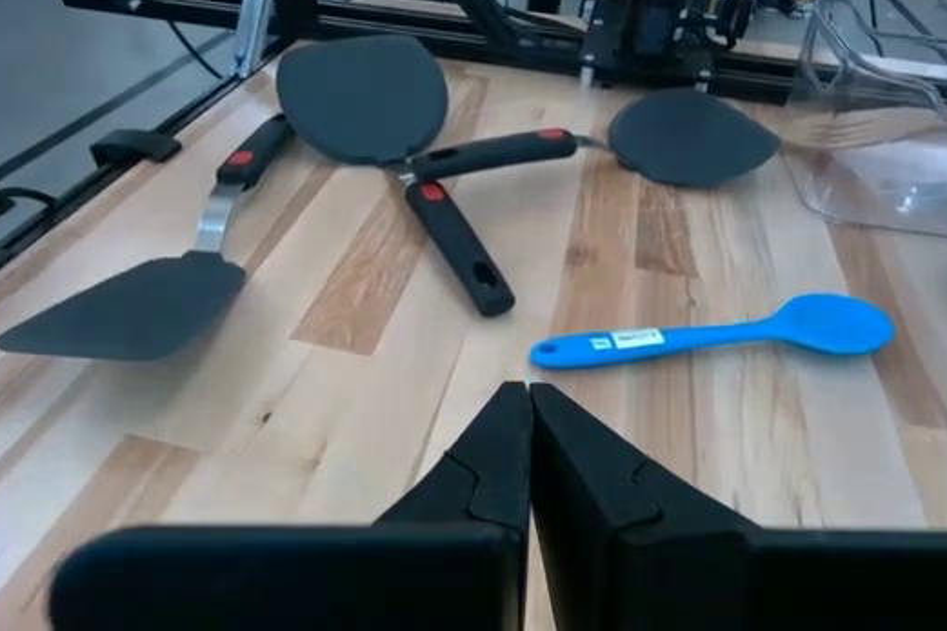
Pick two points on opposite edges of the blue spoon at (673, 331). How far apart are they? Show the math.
True size ≈ 18.9 cm
Opposite edges: (554, 337), (891, 321)
Apparent size = √((891 − 554)² + (337 − 321)²) = 337 px
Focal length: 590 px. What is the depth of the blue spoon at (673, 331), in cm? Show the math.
Distance = focal length × true size ÷ apparent size = 590 × 18.9 ÷ 337 = 33.1 cm
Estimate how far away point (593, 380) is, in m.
0.302
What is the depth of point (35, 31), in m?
2.735
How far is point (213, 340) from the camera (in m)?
0.309
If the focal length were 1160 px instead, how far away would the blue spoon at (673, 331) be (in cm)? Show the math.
Distance = focal length × true size ÷ apparent size = 1160 × 18.9 ÷ 337 = 65.1 cm
